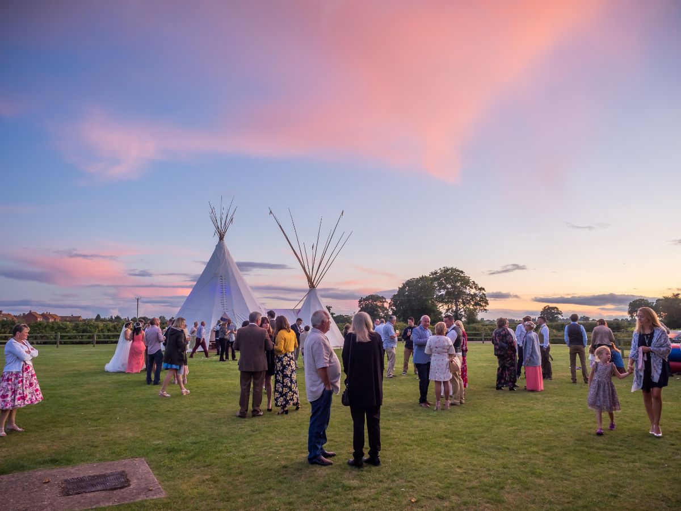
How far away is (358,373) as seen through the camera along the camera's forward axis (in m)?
5.69

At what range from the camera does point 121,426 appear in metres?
8.09

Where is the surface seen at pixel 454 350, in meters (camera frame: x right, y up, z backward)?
(2.40, -1.98, -10.03)

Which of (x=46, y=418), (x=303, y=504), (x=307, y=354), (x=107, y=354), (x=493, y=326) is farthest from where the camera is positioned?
(x=493, y=326)

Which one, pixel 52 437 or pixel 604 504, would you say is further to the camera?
pixel 52 437

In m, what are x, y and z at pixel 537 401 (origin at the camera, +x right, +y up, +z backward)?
(4.22, -3.12, -10.21)

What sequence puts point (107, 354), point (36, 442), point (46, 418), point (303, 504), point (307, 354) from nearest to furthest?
point (303, 504)
point (307, 354)
point (36, 442)
point (46, 418)
point (107, 354)

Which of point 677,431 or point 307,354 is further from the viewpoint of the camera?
point 677,431

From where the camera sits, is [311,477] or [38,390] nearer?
[311,477]

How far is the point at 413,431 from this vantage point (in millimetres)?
7605

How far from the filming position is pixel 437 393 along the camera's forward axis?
9422mm

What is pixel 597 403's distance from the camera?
7441mm

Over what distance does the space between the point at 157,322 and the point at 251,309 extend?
14207mm

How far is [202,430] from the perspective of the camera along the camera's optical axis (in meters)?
7.73

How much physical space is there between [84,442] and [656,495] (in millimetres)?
7385

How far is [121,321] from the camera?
42.9 m

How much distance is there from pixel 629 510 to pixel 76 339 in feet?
116

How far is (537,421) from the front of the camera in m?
8.25

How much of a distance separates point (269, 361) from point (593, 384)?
5612mm

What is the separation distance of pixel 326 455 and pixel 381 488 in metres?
1.23

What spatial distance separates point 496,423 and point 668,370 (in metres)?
2.70

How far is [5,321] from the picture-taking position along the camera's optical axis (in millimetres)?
35312

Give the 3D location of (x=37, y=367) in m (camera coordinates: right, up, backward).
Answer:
(-10.84, -4.00, -17.06)
